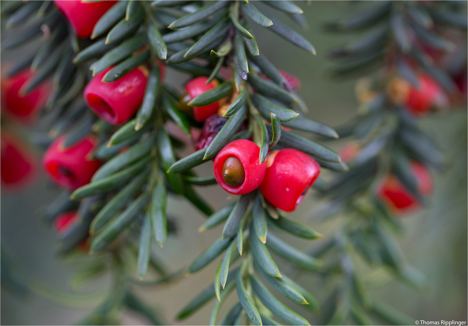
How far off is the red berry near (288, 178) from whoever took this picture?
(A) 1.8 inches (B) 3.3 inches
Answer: B
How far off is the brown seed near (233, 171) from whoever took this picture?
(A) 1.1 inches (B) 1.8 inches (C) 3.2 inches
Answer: C
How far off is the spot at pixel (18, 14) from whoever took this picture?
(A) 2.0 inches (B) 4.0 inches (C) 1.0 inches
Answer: B
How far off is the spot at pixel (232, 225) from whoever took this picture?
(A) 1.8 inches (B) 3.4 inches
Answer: B
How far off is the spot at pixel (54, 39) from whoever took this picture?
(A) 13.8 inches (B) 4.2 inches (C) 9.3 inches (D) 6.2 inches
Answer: B
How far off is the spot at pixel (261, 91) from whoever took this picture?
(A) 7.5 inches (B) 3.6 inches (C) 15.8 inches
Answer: B
